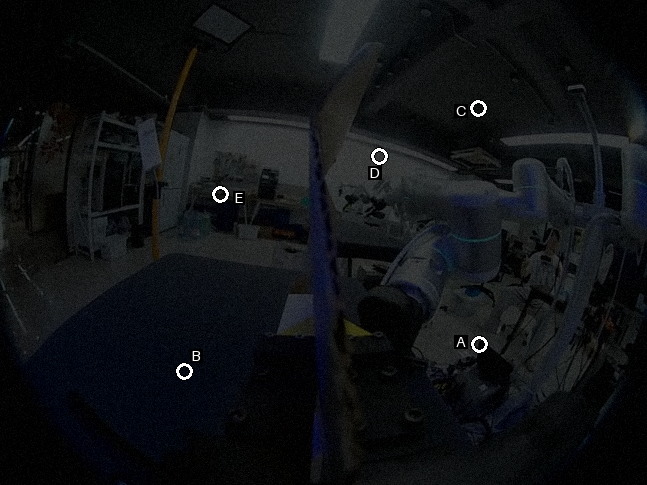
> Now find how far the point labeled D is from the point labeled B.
5.08 m
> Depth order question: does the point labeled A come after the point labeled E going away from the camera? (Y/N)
N
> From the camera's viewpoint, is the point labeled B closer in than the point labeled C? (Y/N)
Y
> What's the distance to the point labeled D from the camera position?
4.61 m
